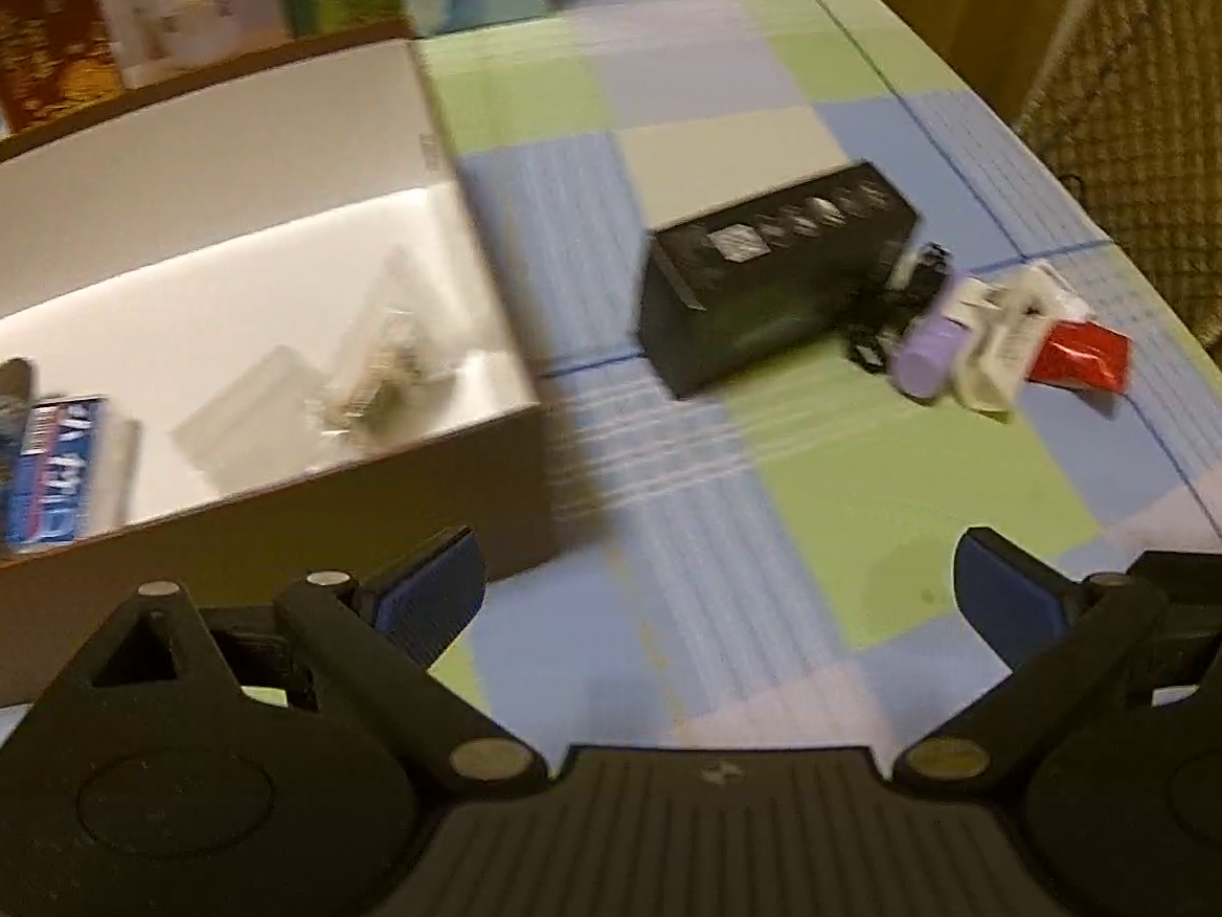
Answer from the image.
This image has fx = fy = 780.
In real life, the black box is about 14 cm long.
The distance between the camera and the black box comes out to 32 cm.
